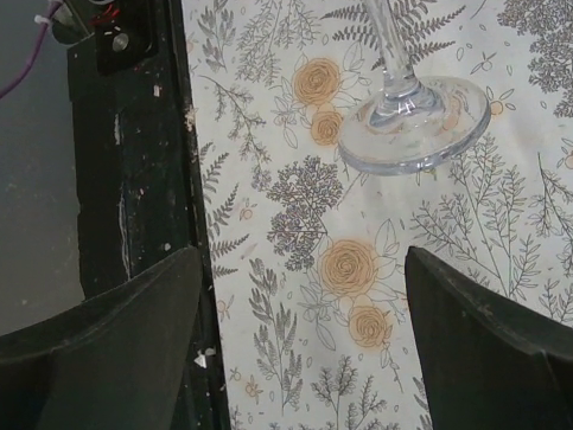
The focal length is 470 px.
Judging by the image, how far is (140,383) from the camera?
0.328 ft

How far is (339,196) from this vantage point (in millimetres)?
334

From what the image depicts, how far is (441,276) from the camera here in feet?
0.37

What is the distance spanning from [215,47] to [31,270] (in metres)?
0.27

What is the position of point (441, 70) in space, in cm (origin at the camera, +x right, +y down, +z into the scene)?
(10.9, -10.2, 31.9)

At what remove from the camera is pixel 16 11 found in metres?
0.55

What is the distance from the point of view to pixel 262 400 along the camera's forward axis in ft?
1.09

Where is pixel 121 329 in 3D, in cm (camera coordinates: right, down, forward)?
(-3.1, 2.2, 8.9)

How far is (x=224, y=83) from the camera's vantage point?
39.7 centimetres

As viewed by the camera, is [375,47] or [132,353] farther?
[375,47]

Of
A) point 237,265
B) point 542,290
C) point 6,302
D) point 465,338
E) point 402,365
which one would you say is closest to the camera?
point 465,338

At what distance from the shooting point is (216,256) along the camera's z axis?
369 mm

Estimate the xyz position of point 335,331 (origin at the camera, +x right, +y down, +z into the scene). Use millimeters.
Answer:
(33, 79, 318)

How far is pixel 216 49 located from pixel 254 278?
0.21 metres

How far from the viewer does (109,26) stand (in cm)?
46.9

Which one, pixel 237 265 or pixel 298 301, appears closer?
pixel 298 301

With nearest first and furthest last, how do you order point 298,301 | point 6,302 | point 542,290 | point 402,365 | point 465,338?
1. point 465,338
2. point 542,290
3. point 402,365
4. point 298,301
5. point 6,302

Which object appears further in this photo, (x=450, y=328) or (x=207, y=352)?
(x=207, y=352)

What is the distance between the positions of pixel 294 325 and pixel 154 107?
24.0 cm

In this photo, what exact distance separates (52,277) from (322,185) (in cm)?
27.4

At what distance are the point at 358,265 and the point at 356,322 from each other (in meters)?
0.04

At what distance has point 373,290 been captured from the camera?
0.31 m

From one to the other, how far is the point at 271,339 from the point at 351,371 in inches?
2.46
